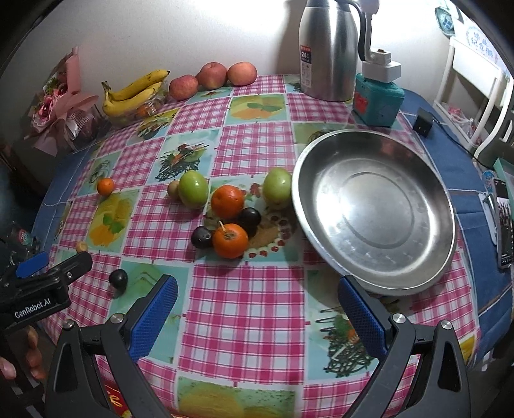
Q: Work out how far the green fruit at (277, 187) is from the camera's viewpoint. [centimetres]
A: 21cm
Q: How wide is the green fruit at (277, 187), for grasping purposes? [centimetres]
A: 3cm
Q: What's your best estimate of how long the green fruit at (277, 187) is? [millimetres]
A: 51mm
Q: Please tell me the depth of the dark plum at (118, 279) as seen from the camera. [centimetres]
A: 19cm
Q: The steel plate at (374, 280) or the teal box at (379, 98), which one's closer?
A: the steel plate
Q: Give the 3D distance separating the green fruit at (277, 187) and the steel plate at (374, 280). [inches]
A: 6in
